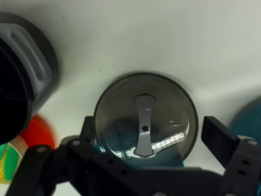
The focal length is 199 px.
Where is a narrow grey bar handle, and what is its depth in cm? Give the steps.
Location: (144, 117)
Endpoints: (144, 156), (144, 94)
Size in the image = 156 - 94 = 62 px
Physical size ~ 7.2 cm
Distance = focal length * physical size / size in the image = 199 * 7.2 / 62 = 23.1 cm
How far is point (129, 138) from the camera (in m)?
0.24
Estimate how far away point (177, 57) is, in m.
0.20
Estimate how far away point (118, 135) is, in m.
0.24
